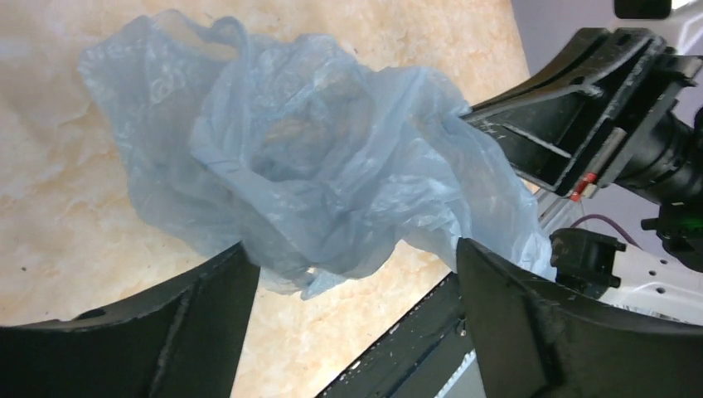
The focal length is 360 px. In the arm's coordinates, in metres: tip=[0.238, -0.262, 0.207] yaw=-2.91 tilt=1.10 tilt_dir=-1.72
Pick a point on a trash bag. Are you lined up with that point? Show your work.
Trash bag: at (335, 163)
Going straight down, the gripper lands at: (357, 245)
Error right in the image ≈ -0.008 m
Error up in the image ≈ 0.035 m
Image right, in the arm's axes = (cos(yaw), sin(yaw)) = (cos(-2.91), sin(-2.91)) = (-0.973, -0.230)
Image up, in the arm's axes = (-sin(yaw), cos(yaw)) = (0.230, -0.973)
Move = error right × image right + error up × image up = -0.008 × (-0.973, -0.230) + 0.035 × (0.230, -0.973) = (0.016, -0.032) m
Target = tip + move = (0.238, -0.262) + (0.016, -0.032) = (0.254, -0.294) m
Length of the move = √(0.016² + (-0.032)²) = 0.036 m
Lined up (within 0.02 m)? 0.036 ≥ 0.02, so no
